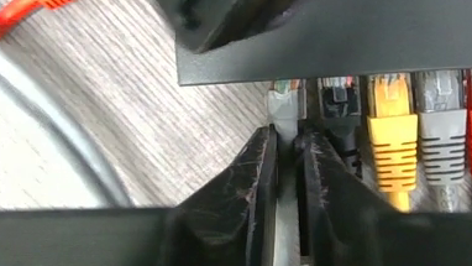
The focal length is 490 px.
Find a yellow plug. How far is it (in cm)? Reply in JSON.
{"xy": [392, 121], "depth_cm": 13.3}
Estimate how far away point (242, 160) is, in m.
0.11
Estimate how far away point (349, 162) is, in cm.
13.6
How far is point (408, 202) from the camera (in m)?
0.14
